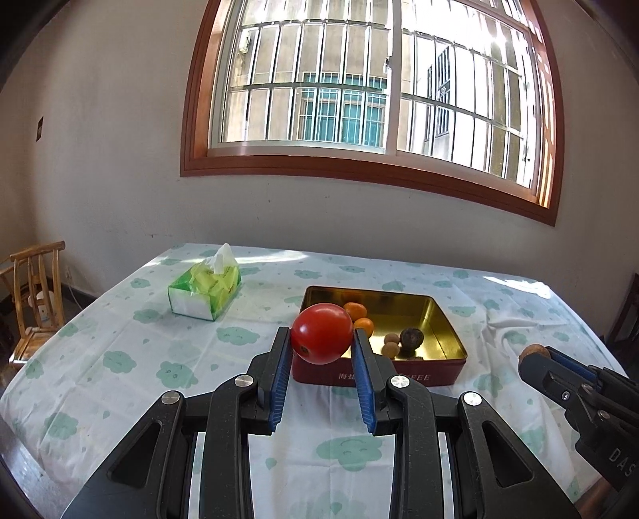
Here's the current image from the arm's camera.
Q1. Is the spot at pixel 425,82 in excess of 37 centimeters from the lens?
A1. yes

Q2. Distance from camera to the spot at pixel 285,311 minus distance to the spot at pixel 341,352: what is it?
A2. 32.6 centimeters

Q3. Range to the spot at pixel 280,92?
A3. 82.7 centimeters

